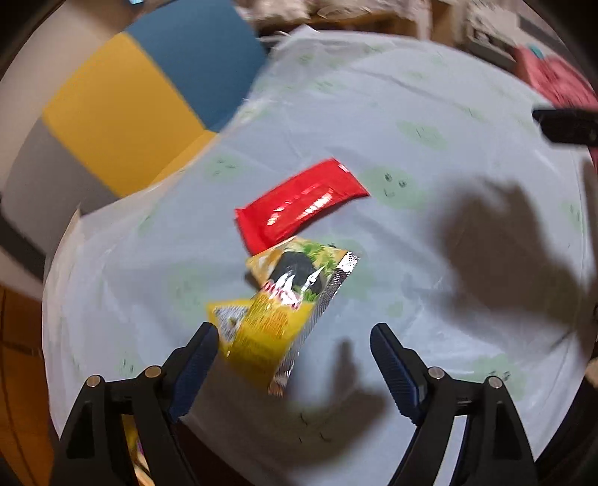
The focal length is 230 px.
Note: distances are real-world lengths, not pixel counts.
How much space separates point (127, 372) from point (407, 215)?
32.4 cm

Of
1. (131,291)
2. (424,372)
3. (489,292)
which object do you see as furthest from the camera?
(131,291)

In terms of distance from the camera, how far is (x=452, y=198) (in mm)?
164

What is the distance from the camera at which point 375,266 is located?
0.534ft

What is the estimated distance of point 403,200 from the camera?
0.18 m

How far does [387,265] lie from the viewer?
161mm

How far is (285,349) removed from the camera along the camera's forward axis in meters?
0.13

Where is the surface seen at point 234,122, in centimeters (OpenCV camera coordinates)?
(-17.4, -40.6, 56.6)

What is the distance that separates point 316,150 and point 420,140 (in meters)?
0.12

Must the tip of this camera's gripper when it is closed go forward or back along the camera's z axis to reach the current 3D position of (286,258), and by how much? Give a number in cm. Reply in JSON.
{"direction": "forward", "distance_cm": 2.2}

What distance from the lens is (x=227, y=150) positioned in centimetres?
26.2

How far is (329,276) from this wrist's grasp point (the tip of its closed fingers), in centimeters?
3.8

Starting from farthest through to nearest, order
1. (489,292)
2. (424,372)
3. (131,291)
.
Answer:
(131,291) → (489,292) → (424,372)

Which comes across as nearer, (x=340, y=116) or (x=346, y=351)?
(x=346, y=351)

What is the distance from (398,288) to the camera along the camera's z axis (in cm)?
15.2

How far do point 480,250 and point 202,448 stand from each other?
0.29 metres

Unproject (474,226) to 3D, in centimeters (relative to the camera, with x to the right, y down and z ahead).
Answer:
(15.4, -3.0, 15.0)

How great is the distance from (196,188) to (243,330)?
192 millimetres

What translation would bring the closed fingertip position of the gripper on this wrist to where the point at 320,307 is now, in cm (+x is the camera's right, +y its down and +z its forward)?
(1.8, -0.4, 1.9)

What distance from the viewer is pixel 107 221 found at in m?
0.41

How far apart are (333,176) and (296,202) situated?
4.5 centimetres

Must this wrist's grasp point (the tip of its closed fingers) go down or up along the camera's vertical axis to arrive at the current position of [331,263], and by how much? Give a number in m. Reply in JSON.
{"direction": "up", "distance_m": 0.033}

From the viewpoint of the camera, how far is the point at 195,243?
21.5 centimetres

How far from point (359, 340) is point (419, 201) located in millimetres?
127

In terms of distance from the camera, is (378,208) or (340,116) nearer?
(378,208)

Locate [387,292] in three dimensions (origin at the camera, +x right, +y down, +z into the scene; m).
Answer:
(0.067, 0.022, 0.154)

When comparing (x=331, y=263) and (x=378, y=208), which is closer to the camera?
(x=331, y=263)
